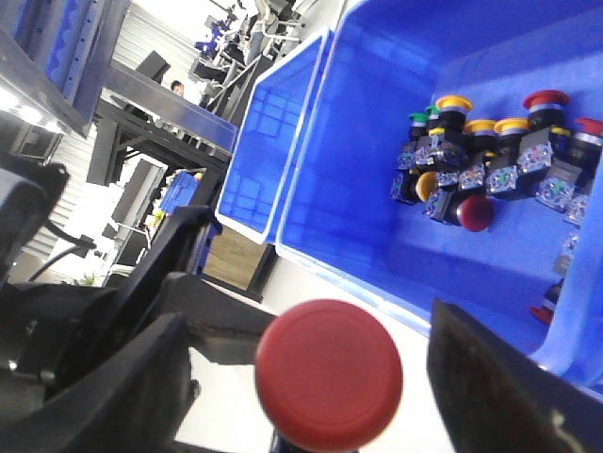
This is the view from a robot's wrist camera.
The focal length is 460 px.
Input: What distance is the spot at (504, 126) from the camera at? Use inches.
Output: The camera is 18.5 in from the spot at (504, 126).
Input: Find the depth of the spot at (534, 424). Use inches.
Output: Its depth is about 2.7 in.
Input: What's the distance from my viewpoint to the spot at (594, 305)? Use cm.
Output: The depth is 20.3 cm.
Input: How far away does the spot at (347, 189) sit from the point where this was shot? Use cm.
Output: Roughly 61.5 cm.
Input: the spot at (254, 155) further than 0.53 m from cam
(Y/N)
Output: Y.
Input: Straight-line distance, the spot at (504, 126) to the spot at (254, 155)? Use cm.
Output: approx 63.7 cm
